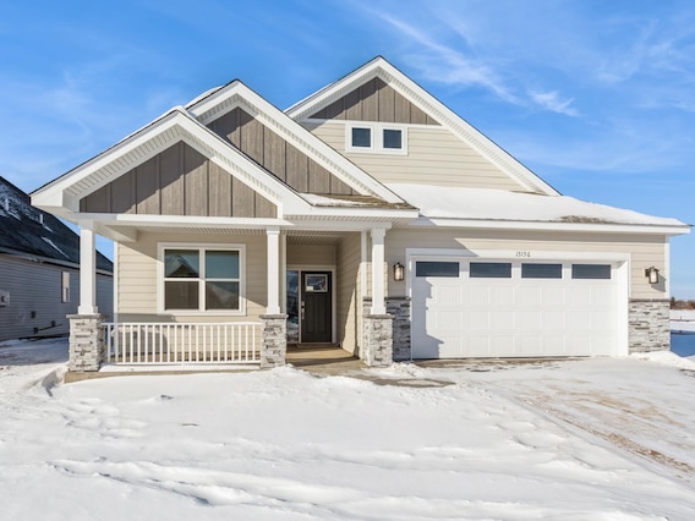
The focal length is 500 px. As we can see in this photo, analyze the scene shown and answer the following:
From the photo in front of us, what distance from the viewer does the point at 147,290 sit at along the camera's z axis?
10567 millimetres

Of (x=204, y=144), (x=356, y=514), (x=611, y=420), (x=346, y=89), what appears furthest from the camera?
(x=346, y=89)

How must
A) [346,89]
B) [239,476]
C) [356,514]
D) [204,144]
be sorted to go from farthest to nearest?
[346,89]
[204,144]
[239,476]
[356,514]

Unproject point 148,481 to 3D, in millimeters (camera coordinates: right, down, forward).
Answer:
(-1491, 1656, 3730)

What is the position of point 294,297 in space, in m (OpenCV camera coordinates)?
(-1.38, 0.97, 13.01)

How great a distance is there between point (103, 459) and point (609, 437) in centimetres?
477

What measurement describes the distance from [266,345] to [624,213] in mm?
8991

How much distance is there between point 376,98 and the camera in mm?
12745

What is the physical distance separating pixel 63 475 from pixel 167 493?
3.16ft

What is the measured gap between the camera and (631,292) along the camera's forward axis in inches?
440

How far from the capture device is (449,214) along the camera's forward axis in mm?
10347

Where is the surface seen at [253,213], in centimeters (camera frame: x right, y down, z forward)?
(-165, -83, 880)

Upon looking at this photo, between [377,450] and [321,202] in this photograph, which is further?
[321,202]

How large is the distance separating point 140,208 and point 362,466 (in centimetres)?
621

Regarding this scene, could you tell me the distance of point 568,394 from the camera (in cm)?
713

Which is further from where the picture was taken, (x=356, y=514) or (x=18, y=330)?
(x=18, y=330)

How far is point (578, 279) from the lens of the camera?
11.2 meters

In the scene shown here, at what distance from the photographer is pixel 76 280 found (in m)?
20.0

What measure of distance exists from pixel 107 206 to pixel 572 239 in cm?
933

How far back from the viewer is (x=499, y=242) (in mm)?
10740

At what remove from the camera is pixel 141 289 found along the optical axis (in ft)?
34.6

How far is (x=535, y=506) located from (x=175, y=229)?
8.16m

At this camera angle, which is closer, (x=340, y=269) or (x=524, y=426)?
(x=524, y=426)
